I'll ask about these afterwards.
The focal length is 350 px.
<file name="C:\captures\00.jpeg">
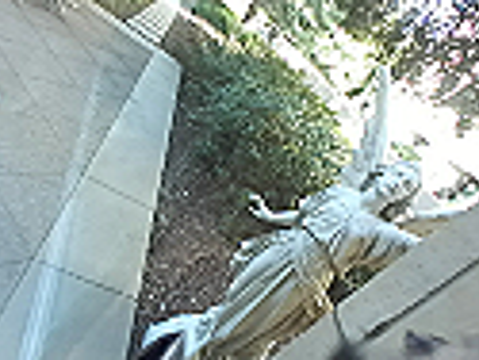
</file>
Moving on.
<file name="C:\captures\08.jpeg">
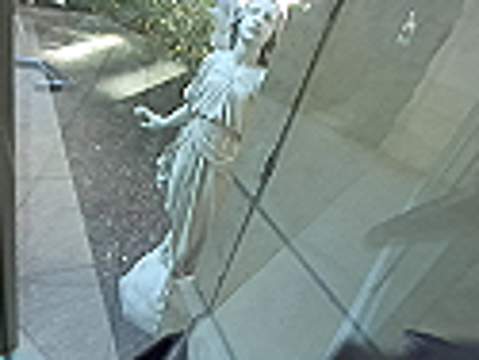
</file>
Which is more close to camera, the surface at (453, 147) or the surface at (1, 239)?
surface at (453, 147)
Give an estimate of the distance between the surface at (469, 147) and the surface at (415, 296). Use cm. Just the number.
10.0
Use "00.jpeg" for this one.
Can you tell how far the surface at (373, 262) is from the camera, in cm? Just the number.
100.4
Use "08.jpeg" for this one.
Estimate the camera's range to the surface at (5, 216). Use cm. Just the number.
87.5
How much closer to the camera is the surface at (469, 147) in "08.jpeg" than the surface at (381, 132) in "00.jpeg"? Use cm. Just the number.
86.0
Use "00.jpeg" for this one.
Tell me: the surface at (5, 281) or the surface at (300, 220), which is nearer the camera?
surface at (300, 220)
